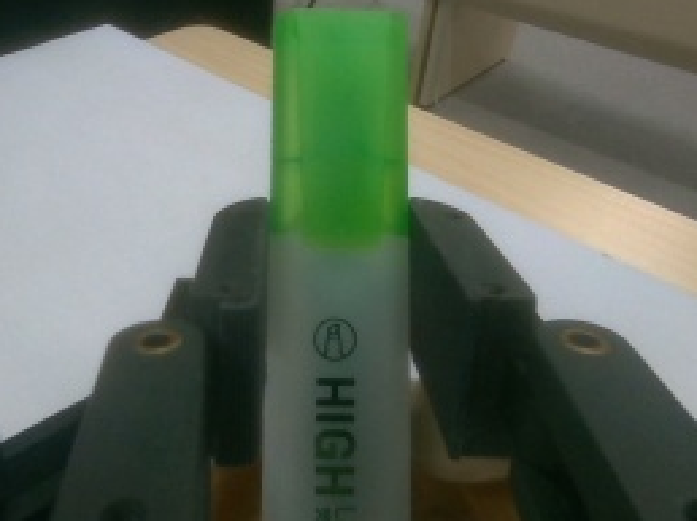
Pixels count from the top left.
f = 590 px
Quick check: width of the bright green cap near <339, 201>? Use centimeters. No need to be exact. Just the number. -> 2
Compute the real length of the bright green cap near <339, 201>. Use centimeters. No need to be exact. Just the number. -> 4
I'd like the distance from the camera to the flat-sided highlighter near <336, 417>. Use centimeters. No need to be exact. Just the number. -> 8
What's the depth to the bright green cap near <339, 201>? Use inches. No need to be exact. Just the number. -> 3
